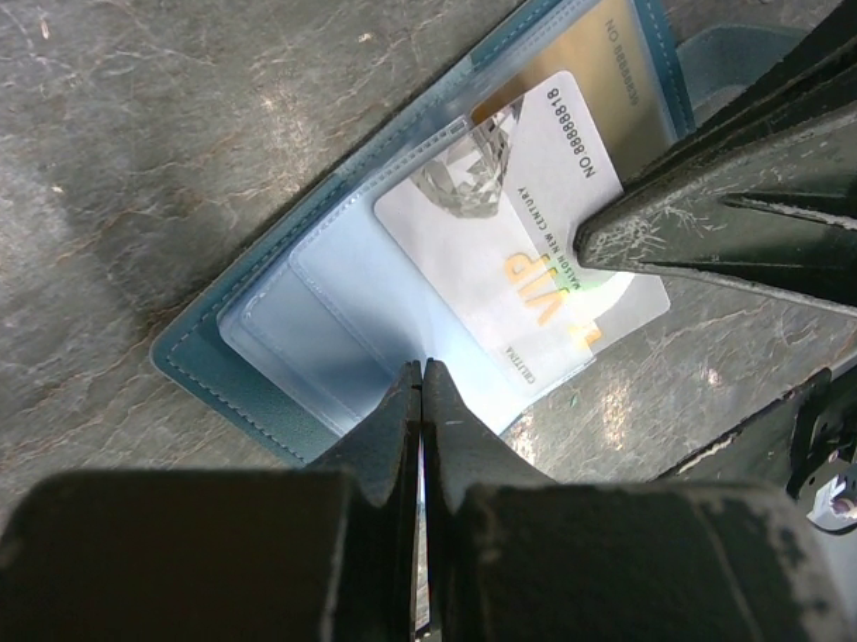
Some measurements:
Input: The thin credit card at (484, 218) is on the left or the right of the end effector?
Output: right
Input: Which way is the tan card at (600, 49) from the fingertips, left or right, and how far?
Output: 48 mm right
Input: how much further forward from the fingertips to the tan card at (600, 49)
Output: 64 mm
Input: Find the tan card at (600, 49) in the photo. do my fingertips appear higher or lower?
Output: lower
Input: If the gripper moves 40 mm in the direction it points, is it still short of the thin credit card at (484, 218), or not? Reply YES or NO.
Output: NO
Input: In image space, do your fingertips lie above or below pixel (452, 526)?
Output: above
